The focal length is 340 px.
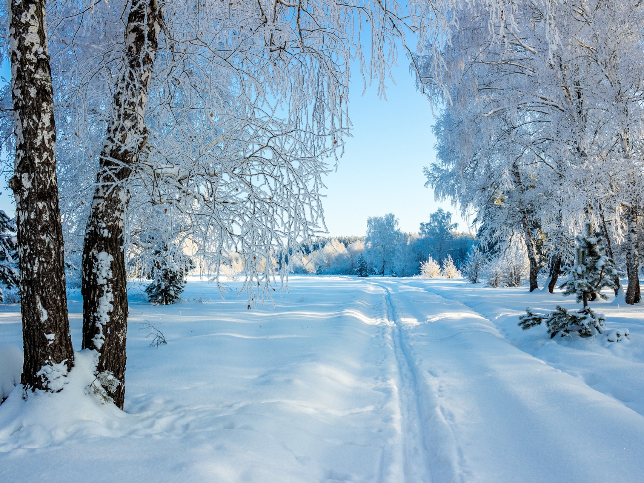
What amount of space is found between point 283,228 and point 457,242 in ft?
193

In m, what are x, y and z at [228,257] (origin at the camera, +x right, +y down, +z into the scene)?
(-0.89, 0.15, 3.26)

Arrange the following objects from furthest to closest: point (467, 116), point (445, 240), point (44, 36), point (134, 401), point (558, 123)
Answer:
1. point (445, 240)
2. point (467, 116)
3. point (558, 123)
4. point (134, 401)
5. point (44, 36)

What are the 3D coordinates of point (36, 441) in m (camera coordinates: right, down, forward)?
(-1.93, 1.36, 2.37)

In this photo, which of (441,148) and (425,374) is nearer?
(425,374)

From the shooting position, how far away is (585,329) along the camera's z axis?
543 centimetres

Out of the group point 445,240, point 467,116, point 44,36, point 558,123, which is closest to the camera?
point 44,36

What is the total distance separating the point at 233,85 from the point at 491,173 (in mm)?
10752

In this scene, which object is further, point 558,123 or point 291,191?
point 558,123

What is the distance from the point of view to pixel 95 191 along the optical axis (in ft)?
10.4

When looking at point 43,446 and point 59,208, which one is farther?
point 59,208

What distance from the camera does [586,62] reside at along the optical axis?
8.32 m

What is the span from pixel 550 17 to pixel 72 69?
428cm

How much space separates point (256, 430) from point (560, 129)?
31.0ft

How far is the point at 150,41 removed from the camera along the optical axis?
3.25 metres

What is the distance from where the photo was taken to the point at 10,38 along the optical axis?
2.70 metres

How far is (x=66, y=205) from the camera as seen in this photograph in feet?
12.0

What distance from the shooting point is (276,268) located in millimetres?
3242

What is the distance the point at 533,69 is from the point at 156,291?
38.9 ft

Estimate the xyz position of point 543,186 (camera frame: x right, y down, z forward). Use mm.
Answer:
(7245, -1789, 10811)

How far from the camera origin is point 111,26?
522 cm

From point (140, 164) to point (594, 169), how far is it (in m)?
9.23

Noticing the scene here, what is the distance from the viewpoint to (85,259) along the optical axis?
305 cm
